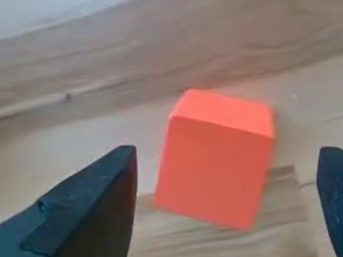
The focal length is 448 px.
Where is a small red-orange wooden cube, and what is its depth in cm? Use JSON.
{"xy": [216, 155], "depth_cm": 12.4}
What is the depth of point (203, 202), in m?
0.127
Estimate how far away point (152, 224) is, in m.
0.165
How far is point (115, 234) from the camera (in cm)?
8.4
